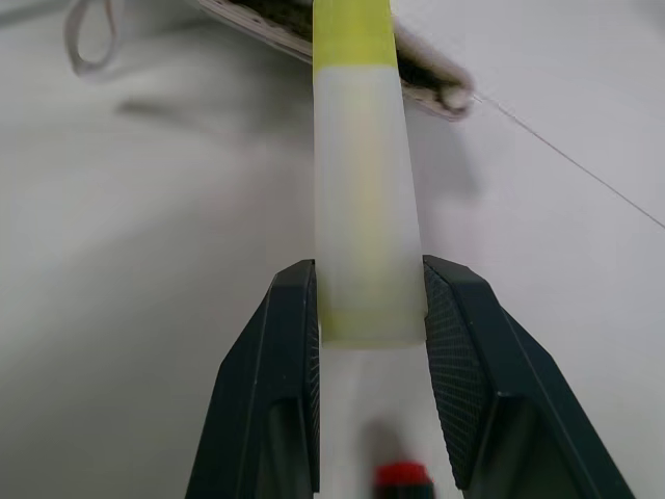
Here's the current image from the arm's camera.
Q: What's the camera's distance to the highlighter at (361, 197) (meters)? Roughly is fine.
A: 0.09 meters from the camera.
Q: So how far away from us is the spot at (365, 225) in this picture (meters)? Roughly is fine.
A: 0.09 meters from the camera.
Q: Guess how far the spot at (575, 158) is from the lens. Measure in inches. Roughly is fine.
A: Looks like 10 inches.
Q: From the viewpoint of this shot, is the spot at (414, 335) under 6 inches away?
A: yes
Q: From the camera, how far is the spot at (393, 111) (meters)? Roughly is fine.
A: 0.10 meters, roughly.
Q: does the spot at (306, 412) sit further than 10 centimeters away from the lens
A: no
